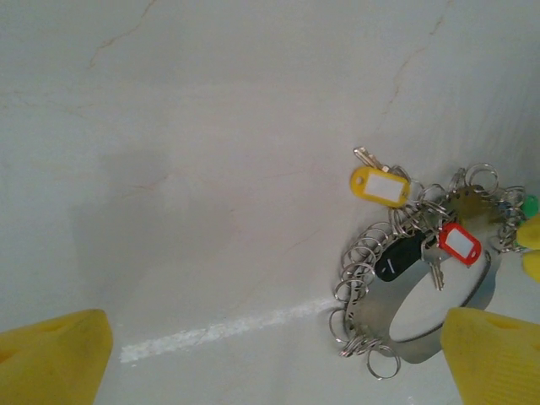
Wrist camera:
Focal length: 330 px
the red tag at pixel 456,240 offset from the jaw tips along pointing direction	15.2 cm
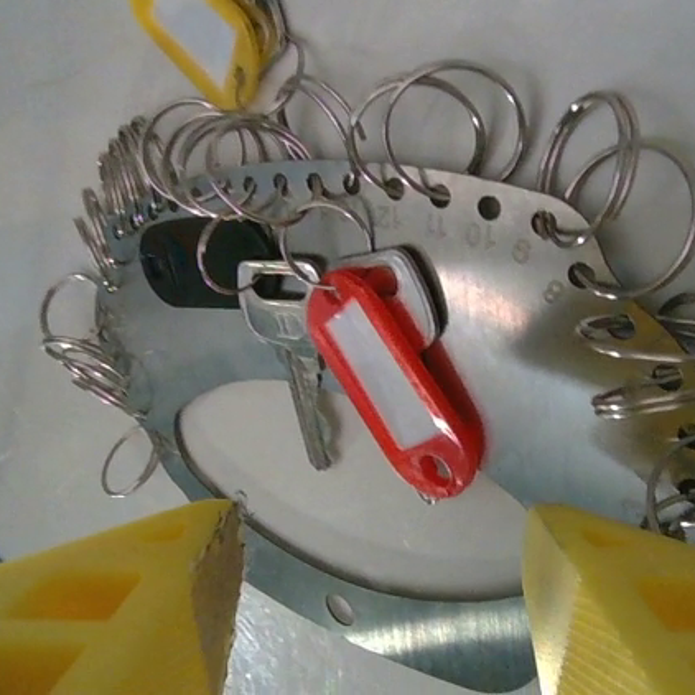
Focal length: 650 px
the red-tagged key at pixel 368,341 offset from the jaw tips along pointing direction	4.0 cm
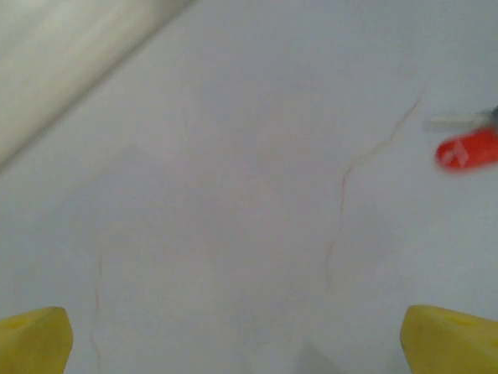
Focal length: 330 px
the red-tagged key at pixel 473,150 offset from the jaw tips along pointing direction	10.6 cm
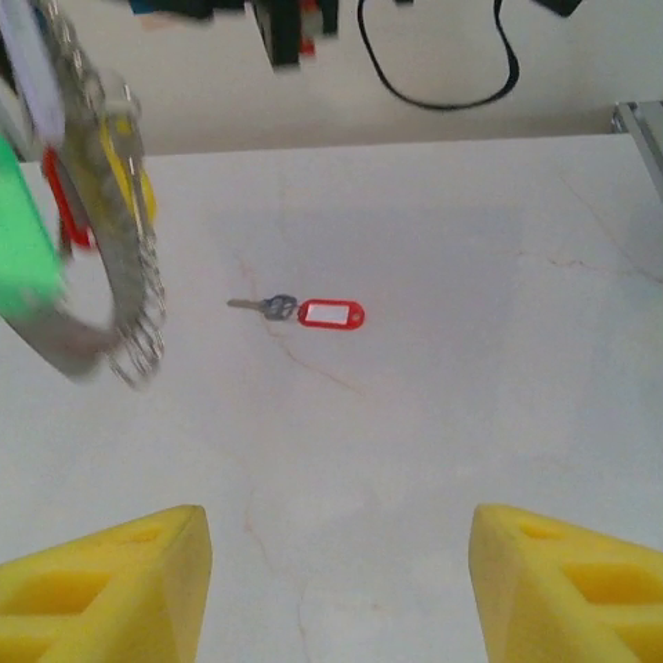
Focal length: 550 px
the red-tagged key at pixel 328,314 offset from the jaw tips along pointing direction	28.1 cm
